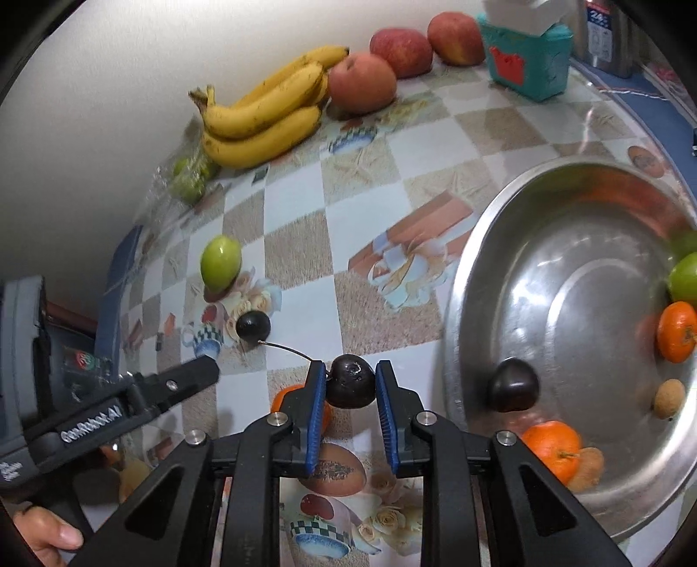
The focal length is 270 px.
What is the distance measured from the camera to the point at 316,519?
14.4 cm

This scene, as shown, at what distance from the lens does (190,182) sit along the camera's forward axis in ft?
0.995

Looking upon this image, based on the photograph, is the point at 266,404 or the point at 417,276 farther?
the point at 266,404

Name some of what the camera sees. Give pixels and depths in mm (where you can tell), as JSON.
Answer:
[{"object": "steel bowl", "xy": [566, 245], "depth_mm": 126}, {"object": "green fruit", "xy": [685, 277]}, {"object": "brown longan", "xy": [669, 397]}, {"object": "dark cherry", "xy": [351, 385], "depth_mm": 123}]

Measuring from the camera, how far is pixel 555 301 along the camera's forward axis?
0.407ft

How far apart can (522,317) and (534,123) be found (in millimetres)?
178

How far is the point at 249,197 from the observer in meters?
0.268

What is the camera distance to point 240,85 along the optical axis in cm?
28.1

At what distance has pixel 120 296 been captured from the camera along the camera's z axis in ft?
1.374

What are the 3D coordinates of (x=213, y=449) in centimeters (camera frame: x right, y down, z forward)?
(-4.2, 4.7, 6.7)

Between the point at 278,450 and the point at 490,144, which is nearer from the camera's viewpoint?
the point at 278,450

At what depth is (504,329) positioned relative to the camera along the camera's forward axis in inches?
5.23

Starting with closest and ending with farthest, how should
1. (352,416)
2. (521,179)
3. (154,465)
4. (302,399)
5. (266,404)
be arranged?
(302,399), (521,179), (352,416), (266,404), (154,465)

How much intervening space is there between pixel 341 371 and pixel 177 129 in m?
0.490

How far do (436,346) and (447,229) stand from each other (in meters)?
0.078

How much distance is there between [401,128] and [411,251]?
132 millimetres

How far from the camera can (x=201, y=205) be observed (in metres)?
0.327

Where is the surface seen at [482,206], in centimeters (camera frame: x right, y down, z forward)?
(9.3, -6.4, 15.9)
